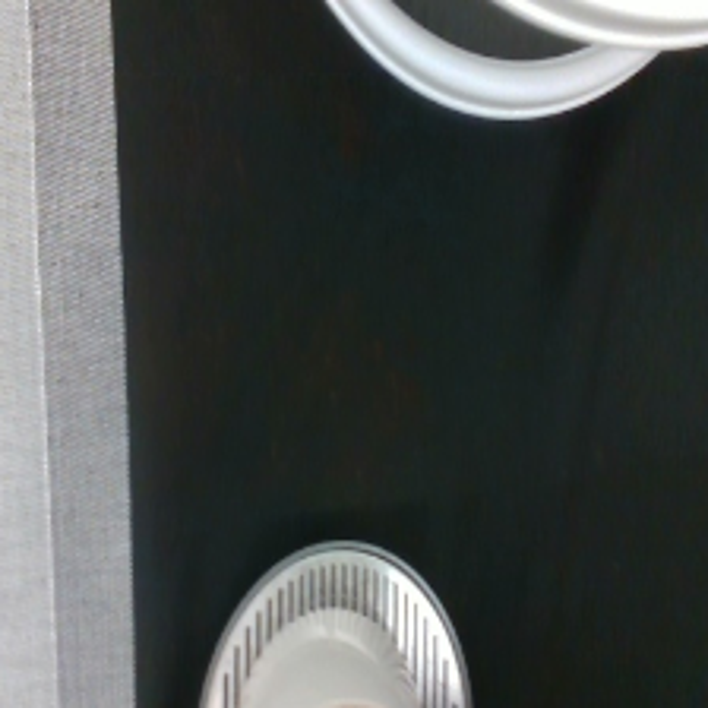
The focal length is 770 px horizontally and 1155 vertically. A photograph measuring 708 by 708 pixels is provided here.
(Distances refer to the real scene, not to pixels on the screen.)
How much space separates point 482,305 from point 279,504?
138mm

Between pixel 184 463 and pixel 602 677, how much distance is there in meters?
0.259

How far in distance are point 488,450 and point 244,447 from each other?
0.140 metres

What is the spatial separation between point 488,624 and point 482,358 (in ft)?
0.342

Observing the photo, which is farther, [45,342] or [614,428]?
[614,428]

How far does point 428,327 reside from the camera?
44.1 cm

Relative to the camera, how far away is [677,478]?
0.466 meters

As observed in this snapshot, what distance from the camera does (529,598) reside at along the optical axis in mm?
458

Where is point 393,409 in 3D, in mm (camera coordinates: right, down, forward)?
(16, 21, 441)

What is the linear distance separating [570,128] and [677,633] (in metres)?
0.212

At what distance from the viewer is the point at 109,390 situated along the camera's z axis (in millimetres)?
422

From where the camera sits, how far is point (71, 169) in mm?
413

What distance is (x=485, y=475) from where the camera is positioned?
45.0 cm

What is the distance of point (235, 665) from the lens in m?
0.415

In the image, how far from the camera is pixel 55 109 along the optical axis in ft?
1.344

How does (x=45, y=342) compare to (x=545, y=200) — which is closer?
(x=45, y=342)

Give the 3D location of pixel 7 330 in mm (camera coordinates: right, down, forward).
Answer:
(-188, -9, 413)

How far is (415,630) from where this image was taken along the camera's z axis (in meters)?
0.426

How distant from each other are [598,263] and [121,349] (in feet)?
0.887

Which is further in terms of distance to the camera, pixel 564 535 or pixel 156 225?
pixel 564 535

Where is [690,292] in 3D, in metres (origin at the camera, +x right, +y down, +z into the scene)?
(0.191, -0.024, 0.460)
